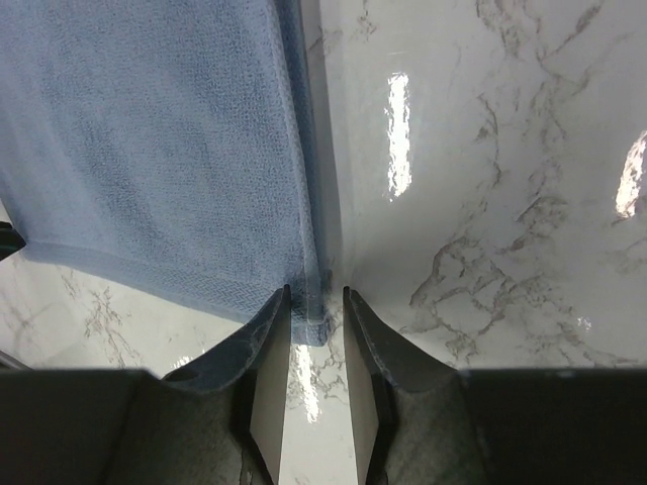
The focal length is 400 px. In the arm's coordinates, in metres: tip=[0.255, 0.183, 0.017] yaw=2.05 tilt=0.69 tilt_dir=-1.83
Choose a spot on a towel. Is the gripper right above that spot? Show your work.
Towel: at (158, 152)
Where the gripper would land: (320, 295)
Offset right in the image ≈ -0.078 m
Offset up in the image ≈ 0.047 m
Image right, in the arm's axes = (cos(yaw), sin(yaw)) = (cos(2.05), sin(2.05)) = (-0.461, 0.887)
Image up, in the arm's axes = (-sin(yaw), cos(yaw)) = (-0.887, -0.461)
Move = offset right × image right + offset up × image up = -0.078 × (-0.461, 0.887) + 0.047 × (-0.887, -0.461) = (-0.006, -0.091) m
Goal = tip + move = (0.255, 0.183) + (-0.006, -0.091) = (0.249, 0.092) m
Length of the move = √((-0.006)² + (-0.091)²) = 0.091 m
Lined up (within 0.02 m)? 0.091 ≥ 0.02, so no
